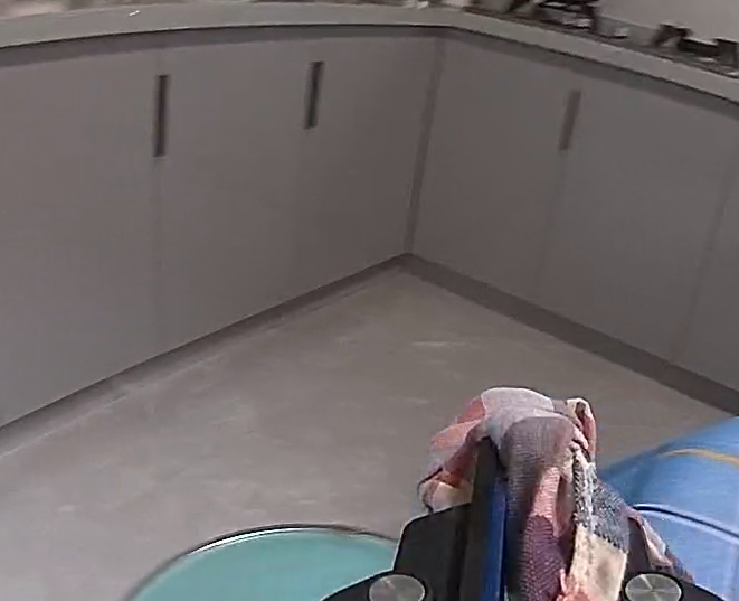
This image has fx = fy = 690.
please estimate depth for the point at (x=349, y=541)
(Unit: cm) Answer in a sentence.

The depth of the point at (x=349, y=541) is 38 cm.

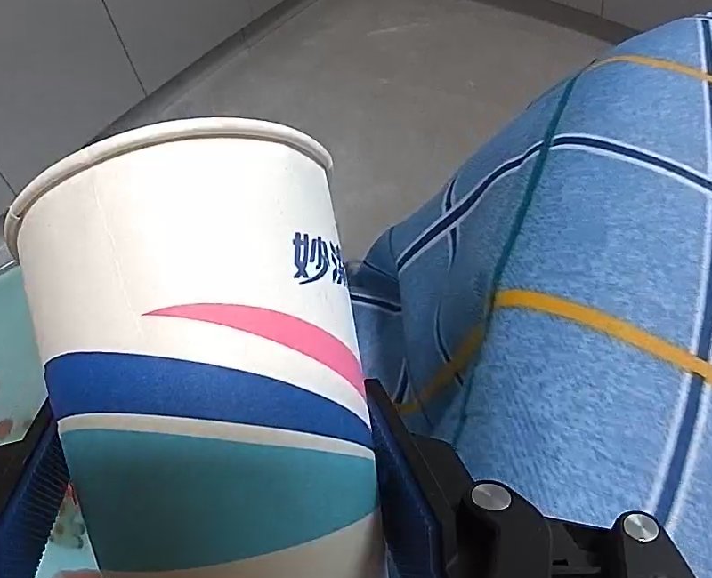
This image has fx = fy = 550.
please estimate depth for the point at (x=544, y=363)
(Unit: cm) Answer in a sentence.

The depth of the point at (x=544, y=363) is 15 cm.

